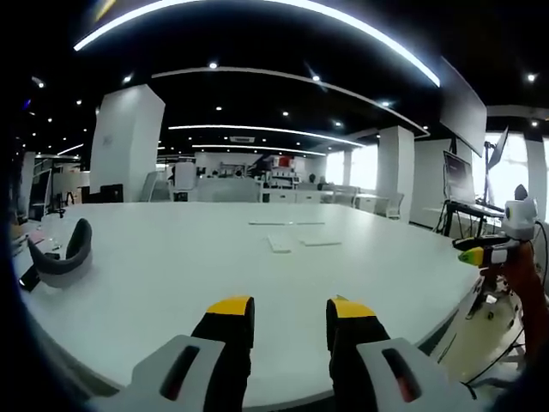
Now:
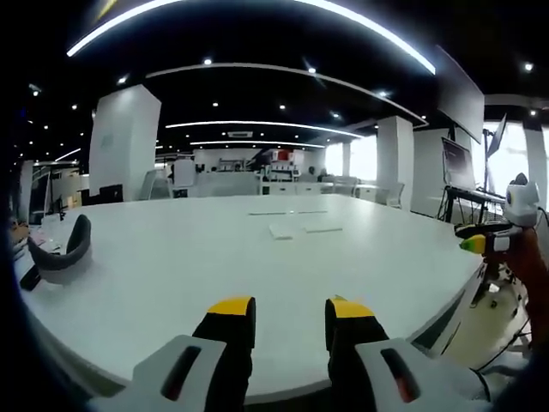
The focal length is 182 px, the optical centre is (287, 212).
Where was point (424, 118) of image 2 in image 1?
[425, 128]
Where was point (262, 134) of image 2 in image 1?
[263, 140]
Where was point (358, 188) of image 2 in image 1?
[358, 197]
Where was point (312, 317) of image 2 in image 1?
[310, 329]
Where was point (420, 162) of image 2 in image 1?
[421, 173]
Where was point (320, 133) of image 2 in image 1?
[321, 141]
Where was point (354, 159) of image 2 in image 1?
[355, 168]
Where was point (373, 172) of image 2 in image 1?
[373, 181]
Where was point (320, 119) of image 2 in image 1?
[322, 127]
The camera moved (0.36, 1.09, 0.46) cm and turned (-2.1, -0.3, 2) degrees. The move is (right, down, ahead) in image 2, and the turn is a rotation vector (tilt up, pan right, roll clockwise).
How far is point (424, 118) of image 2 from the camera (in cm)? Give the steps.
Same point in image 1: (425, 128)
Lens distortion: too large to triangulate
Depth ~ 319.7 cm
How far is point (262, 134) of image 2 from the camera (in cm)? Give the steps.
Same point in image 1: (263, 140)
Lens distortion: too large to triangulate
Depth ~ 536.4 cm
